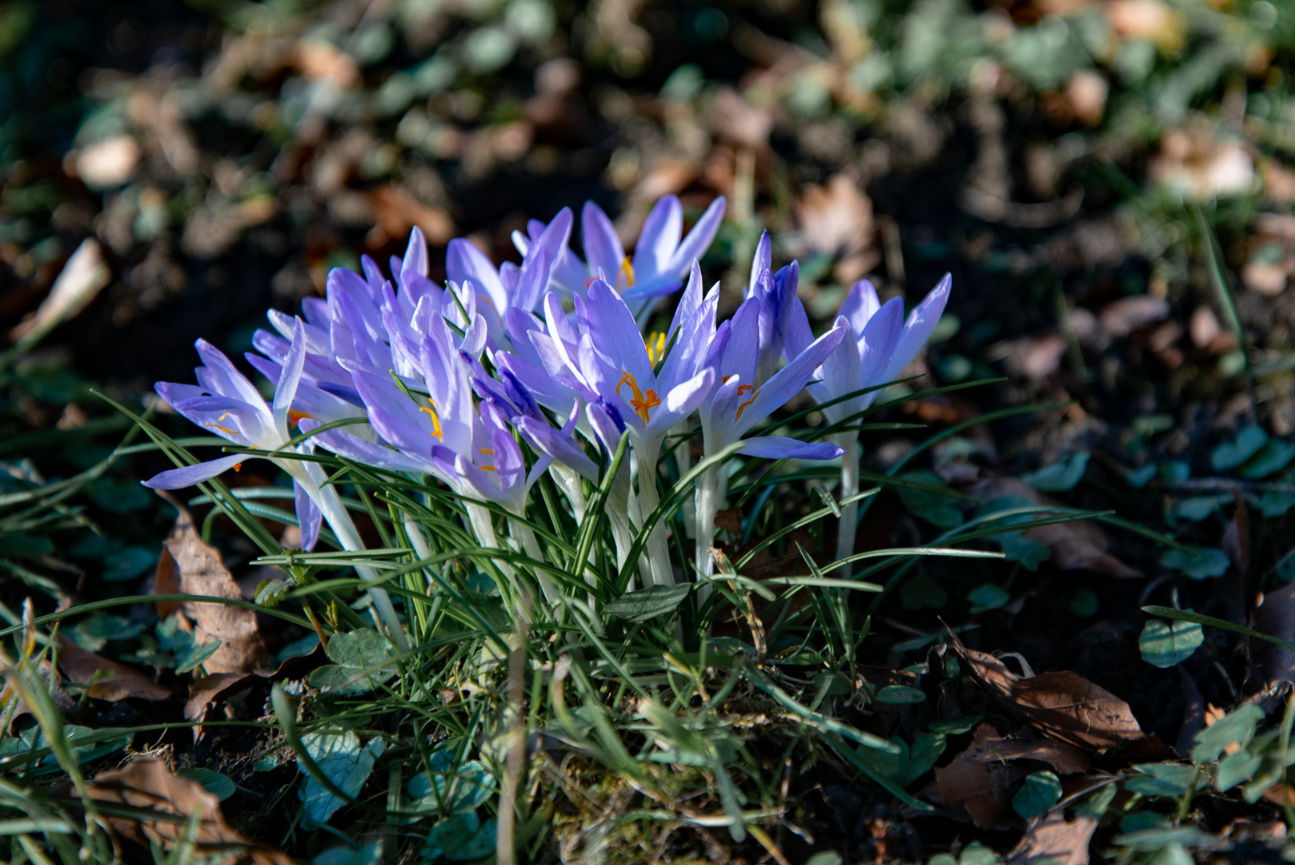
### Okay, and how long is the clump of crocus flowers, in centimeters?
Roughly 17.6 cm at its longest.

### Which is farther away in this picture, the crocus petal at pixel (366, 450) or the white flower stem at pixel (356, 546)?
Probably the white flower stem.

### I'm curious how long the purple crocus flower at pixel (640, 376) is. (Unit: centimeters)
I'd put the purple crocus flower at pixel (640, 376) at 6.8 cm.

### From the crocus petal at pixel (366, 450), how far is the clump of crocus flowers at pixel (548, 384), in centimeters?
4.3 cm

